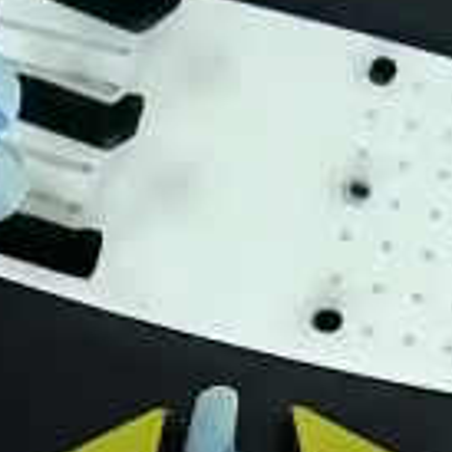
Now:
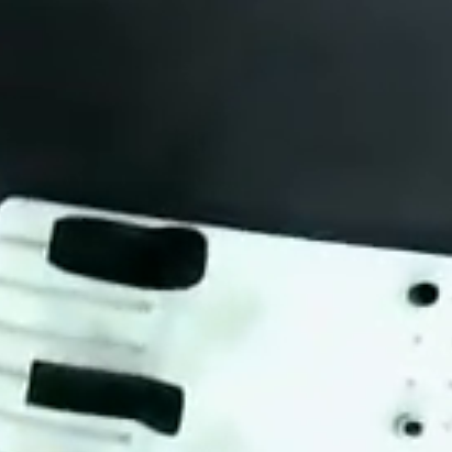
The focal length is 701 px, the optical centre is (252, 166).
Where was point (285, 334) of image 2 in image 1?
[248, 89]
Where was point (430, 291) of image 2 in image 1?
[389, 69]
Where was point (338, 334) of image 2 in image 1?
[298, 96]
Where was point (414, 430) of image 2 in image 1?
[361, 195]
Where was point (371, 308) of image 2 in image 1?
[331, 76]
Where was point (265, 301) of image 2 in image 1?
[232, 53]
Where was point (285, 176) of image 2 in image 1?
out of view
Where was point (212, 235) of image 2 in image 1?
out of view
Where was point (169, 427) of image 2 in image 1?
[126, 135]
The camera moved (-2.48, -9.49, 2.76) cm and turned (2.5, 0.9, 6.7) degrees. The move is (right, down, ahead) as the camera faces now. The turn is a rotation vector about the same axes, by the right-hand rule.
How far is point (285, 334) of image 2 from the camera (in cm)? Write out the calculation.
In image 1: (248, 89)
Lens distortion: too large to triangulate
Estimated depth ≈ 30.0 cm
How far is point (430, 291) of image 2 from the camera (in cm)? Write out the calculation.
In image 1: (389, 69)
Lens distortion: too large to triangulate
Estimated depth ≈ 30.0 cm
